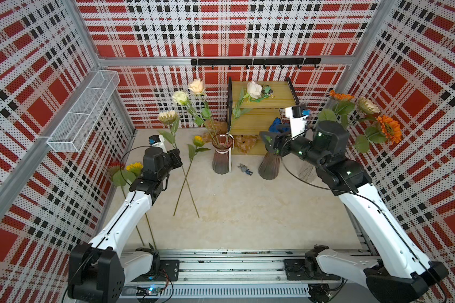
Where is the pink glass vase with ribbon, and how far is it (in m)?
(222, 143), 0.939 m
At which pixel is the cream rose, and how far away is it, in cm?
(197, 86), 78.3 cm
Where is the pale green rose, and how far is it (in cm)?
(180, 97), 80.0 cm
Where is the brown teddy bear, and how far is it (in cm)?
(242, 142), 106.2 cm
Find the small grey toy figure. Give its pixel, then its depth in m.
(243, 167), 1.028 m
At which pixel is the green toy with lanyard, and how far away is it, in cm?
(267, 91), 90.2 cm
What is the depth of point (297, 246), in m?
0.827
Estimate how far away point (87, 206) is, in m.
0.859
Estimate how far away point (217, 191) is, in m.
0.976
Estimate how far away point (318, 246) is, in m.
0.695
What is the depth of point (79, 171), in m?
0.814
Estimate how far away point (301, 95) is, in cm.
110.3
